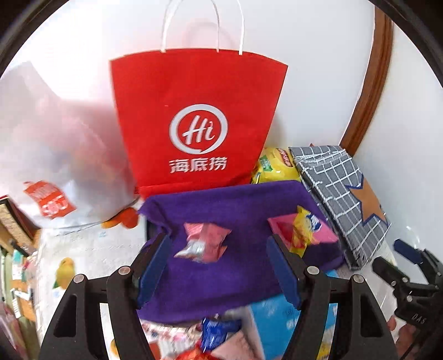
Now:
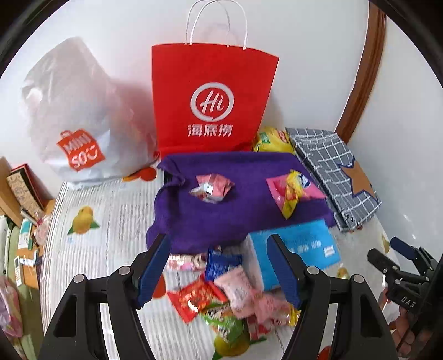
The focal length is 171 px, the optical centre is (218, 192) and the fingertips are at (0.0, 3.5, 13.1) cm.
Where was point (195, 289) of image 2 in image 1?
[192, 358]
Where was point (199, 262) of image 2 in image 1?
[194, 333]
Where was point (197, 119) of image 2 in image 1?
[181, 152]
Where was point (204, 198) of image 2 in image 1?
[194, 259]
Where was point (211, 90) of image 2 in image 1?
[196, 114]
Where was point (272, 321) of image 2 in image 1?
out of view
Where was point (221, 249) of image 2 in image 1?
[218, 317]
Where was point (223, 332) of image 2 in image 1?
out of view
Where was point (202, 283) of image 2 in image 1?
[198, 353]
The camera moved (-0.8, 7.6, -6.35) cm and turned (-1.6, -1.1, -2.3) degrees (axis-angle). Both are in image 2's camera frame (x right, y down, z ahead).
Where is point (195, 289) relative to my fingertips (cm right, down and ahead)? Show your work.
In image 1: (192, 358)
Lens distortion: too large to triangulate
Estimated depth ~ 20.8 cm
Right of the camera ~ -3.3 cm
Down from the camera ~ 13.5 cm
From the fingertips = (right, down, depth) - fingertips = (-3.3, 13.5, 20.8) - (0.0, 3.5, 13.1) = (-3.3, 10.0, 7.7) cm
Between the fingers? no
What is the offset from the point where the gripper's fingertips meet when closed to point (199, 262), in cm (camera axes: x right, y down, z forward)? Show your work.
In image 1: (194, 333)
Lens distortion: too large to triangulate
Estimated depth ~ 23.3 cm
Right of the camera ~ -2.8 cm
Down from the camera ~ 10.2 cm
From the fingertips = (right, down, depth) - fingertips = (-2.8, 10.2, 23.3) - (0.0, 3.5, 13.1) = (-2.8, 6.7, 10.2) cm
Between the fingers? no
